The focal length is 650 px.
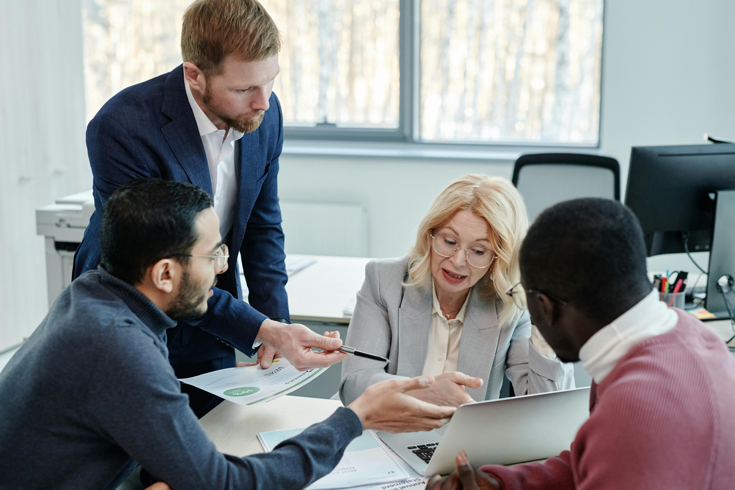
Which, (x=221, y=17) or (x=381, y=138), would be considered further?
(x=381, y=138)

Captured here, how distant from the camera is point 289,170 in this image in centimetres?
445

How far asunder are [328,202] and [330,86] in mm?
870

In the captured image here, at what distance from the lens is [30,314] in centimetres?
396

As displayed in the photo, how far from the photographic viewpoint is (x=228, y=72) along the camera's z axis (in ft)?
4.82

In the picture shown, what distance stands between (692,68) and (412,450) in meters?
3.31

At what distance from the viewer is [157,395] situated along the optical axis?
3.31 ft

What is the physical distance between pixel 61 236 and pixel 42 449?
2.09m

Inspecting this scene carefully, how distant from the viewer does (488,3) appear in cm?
425

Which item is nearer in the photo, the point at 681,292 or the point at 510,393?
the point at 510,393

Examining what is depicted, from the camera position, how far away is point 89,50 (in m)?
4.92

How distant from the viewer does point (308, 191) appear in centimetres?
445

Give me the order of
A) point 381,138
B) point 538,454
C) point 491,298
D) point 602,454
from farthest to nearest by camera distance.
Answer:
point 381,138, point 491,298, point 538,454, point 602,454

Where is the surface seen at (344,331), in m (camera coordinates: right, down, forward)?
(-0.09, 0.33, 2.48)

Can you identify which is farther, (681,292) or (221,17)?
(681,292)

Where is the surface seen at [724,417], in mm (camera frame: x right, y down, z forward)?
(462, 223, 844)

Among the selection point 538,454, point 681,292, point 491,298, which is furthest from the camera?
point 681,292

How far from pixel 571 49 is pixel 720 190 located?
7.12ft

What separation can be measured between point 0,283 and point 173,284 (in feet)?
10.2

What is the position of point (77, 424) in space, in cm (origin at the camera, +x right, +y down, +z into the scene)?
(-46, 28, 103)

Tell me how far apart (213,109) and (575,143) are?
3243mm

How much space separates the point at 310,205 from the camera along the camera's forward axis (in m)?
4.36

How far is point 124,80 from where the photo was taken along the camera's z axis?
4.93 metres
